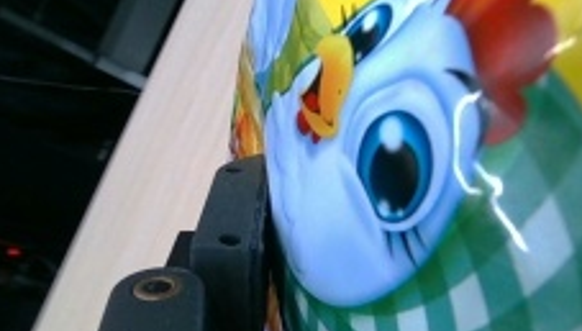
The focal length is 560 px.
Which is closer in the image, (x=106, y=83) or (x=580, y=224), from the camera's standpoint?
(x=580, y=224)

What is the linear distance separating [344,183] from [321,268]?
12 millimetres

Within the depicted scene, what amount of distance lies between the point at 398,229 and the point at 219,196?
0.139ft

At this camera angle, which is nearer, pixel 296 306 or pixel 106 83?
pixel 296 306

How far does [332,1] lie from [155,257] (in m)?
0.351

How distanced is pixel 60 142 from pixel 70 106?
12.6cm

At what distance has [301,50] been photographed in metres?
0.079

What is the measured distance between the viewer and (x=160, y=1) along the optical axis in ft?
5.643

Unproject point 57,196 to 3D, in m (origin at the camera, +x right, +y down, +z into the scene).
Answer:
(-0.800, 0.108, 1.930)

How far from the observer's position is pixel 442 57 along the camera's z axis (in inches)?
2.22

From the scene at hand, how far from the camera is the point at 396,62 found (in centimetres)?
6.1

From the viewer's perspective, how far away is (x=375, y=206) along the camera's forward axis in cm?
6.4

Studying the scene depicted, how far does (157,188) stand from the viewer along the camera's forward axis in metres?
0.433

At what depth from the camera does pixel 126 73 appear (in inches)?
67.00

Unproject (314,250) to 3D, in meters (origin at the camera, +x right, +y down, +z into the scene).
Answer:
(0.003, 0.011, 0.074)

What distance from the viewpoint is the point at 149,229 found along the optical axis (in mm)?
417

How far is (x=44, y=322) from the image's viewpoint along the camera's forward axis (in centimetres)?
52.0

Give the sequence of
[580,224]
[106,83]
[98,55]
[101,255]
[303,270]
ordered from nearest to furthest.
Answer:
[580,224] → [303,270] → [101,255] → [98,55] → [106,83]

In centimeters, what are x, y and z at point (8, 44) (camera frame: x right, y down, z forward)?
(-86.8, -36.9, 176.5)

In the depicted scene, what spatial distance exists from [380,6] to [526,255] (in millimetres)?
32

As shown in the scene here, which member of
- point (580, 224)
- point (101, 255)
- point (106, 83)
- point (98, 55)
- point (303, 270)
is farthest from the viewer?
point (106, 83)

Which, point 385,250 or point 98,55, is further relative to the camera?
point 98,55

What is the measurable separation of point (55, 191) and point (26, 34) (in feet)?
1.790
